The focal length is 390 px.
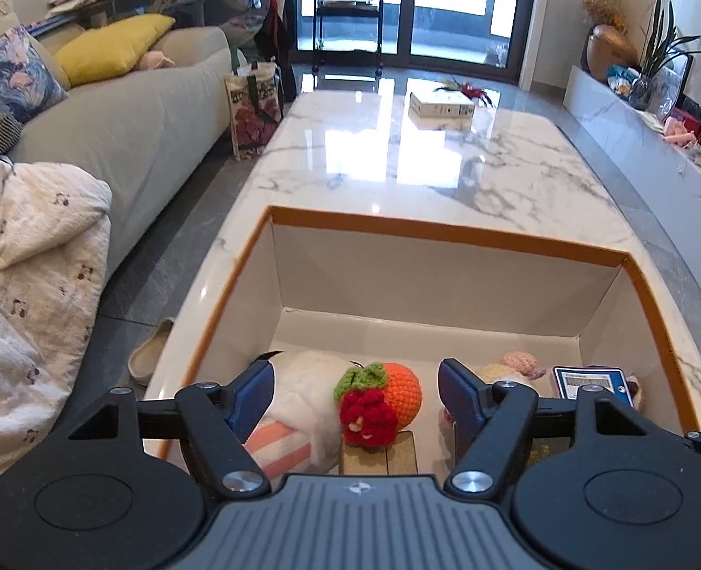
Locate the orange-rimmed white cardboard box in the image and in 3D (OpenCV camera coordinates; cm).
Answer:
(443, 232), at (6.6, -3.7, 27.3)

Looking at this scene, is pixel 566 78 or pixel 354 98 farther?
pixel 566 78

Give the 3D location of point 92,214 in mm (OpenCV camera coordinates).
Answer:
(-453, -119, 571)

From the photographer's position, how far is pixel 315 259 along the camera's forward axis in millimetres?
307

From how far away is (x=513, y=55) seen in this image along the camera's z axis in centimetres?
223.2

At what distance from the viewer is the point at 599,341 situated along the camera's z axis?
28.9cm

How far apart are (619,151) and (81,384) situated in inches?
88.28

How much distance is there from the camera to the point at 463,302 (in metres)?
0.32

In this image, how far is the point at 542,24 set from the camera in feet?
6.22

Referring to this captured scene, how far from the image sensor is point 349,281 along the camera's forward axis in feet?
1.04

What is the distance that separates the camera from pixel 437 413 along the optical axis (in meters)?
0.29

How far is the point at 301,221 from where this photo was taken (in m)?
0.28

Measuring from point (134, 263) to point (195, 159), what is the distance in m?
0.36

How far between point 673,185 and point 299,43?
2.37 m

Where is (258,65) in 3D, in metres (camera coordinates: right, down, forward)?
(-0.356, -0.832, 1.302)

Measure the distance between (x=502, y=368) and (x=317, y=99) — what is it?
69.7 centimetres

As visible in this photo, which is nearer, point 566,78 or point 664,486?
point 664,486
